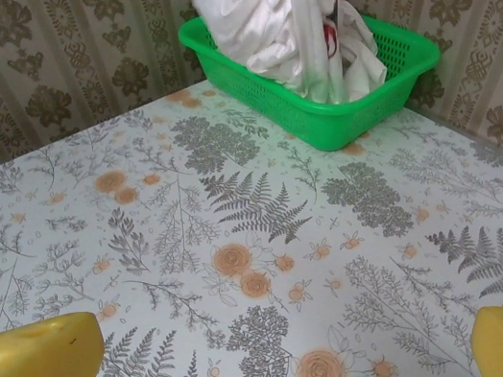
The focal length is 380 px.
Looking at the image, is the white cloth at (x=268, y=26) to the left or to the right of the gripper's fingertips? Left.
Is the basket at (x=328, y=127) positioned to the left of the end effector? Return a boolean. False
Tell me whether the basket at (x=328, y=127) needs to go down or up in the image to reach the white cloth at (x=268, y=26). Up.
